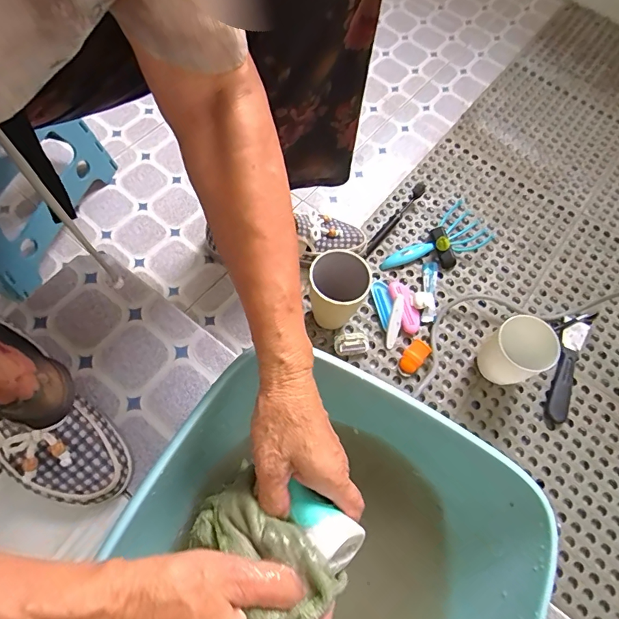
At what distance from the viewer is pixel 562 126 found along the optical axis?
0.878 m

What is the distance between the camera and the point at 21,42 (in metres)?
0.223

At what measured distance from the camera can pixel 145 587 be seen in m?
0.241

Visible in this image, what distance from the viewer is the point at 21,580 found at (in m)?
0.229

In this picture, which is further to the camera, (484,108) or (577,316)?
(484,108)

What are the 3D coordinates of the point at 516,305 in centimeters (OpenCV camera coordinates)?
(32.7, -0.6, 66.7)

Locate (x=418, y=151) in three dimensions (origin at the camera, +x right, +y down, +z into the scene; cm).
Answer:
(20.8, -30.2, 80.5)

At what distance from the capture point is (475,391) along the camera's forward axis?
61.3 cm

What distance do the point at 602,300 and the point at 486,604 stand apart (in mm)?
528

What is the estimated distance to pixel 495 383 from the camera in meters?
0.605

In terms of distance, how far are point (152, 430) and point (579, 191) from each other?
2.713ft

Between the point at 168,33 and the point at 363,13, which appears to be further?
the point at 363,13

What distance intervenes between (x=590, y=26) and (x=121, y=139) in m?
1.128

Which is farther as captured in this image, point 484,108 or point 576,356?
point 484,108

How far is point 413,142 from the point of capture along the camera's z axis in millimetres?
816

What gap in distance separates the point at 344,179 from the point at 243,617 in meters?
0.476

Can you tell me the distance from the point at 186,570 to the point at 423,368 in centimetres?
45.1

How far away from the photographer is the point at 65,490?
0.405 m

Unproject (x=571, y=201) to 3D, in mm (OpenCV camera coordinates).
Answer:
(479, -197, 772)

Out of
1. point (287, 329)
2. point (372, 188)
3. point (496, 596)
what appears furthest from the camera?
point (372, 188)

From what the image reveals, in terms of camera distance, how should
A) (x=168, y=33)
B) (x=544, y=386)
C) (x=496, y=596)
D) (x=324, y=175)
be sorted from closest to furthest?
(x=168, y=33) < (x=496, y=596) < (x=324, y=175) < (x=544, y=386)

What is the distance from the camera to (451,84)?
2.954ft

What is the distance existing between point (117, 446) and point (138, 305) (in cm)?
16.9
